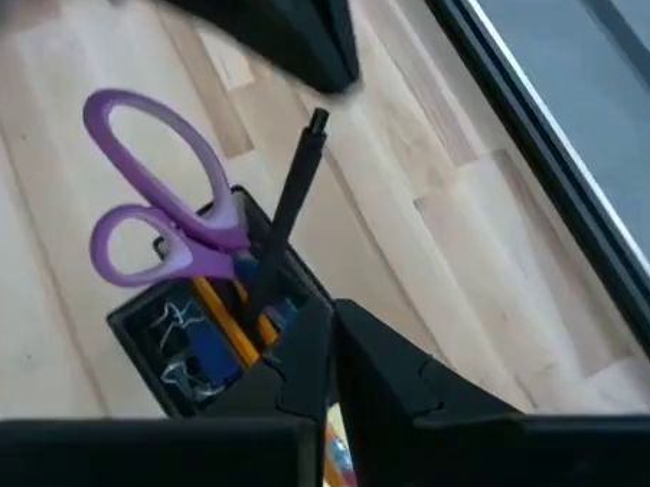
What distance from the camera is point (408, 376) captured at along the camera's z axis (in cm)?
7.0

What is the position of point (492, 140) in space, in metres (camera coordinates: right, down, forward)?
(0.128, -0.079, 0.368)

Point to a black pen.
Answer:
[296, 182]

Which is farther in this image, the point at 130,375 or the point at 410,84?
the point at 410,84

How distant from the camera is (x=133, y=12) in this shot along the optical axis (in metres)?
0.37

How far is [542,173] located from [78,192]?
338 millimetres

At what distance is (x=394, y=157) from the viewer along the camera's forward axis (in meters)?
0.36

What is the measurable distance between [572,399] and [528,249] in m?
0.10

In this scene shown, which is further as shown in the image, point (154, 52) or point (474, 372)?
point (154, 52)

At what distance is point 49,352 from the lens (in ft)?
0.96

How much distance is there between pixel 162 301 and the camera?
0.983ft

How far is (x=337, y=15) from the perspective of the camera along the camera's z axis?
148 millimetres

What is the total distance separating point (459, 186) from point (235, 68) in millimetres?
193

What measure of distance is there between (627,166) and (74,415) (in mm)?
1646

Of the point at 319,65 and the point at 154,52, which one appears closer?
the point at 319,65

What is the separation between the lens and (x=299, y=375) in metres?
0.07

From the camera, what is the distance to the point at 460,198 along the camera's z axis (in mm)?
353

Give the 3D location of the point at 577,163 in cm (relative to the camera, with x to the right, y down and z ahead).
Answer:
(18.2, -5.8, 35.0)
